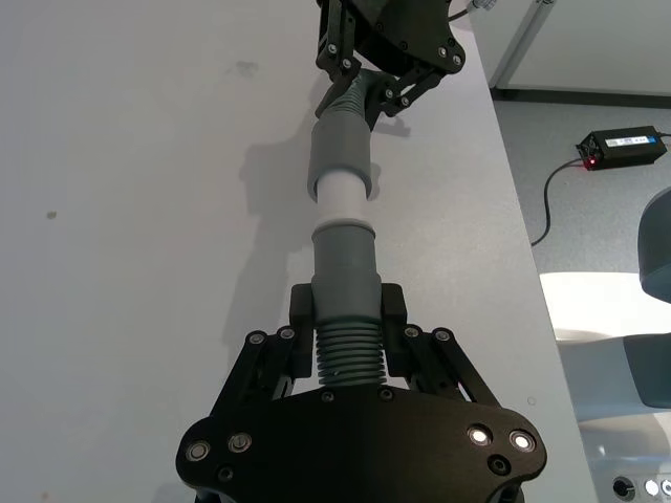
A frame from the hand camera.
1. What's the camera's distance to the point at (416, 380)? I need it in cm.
14.7
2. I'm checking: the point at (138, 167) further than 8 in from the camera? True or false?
true
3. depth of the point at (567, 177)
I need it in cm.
133.0
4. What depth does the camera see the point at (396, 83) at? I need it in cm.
23.4
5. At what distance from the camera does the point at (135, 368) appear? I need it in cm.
23.6
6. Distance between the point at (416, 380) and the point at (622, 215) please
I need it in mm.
1441
